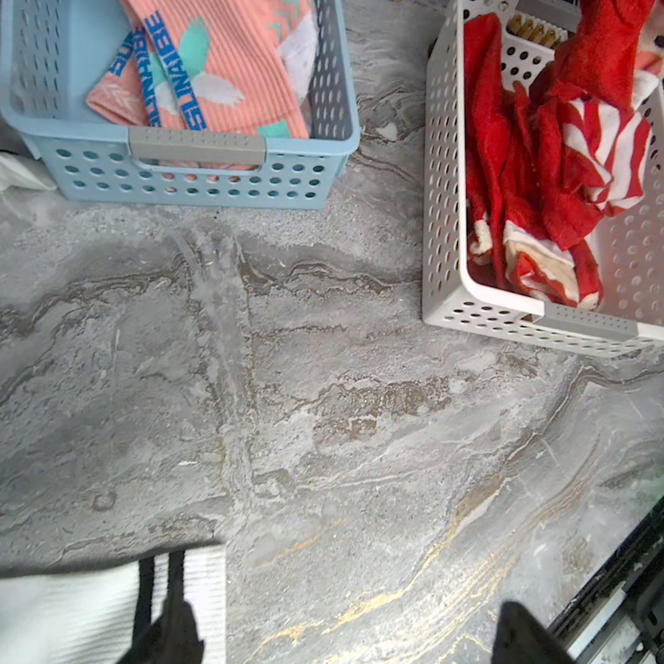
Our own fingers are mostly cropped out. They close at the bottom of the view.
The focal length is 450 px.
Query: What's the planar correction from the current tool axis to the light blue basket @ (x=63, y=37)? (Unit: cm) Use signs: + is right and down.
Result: -21.6, -15.2
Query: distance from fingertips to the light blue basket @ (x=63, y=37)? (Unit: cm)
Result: 43.7
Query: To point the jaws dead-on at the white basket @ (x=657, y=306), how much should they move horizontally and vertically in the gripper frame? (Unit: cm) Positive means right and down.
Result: 26.0, 3.0
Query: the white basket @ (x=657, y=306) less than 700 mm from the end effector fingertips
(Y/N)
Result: Y
